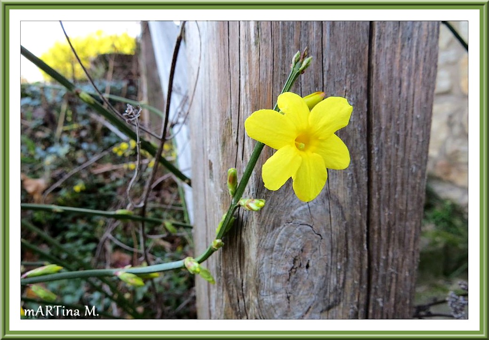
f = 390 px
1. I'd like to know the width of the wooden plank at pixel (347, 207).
Measured across, the wooden plank at pixel (347, 207) comes to 6.3 cm.
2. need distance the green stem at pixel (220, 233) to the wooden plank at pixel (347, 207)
The vector from the green stem at pixel (220, 233) to the wooden plank at pixel (347, 207) has a length of 3.6 cm.
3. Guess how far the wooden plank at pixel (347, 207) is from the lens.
In camera coordinates, the wooden plank at pixel (347, 207) has a depth of 10.8 cm.
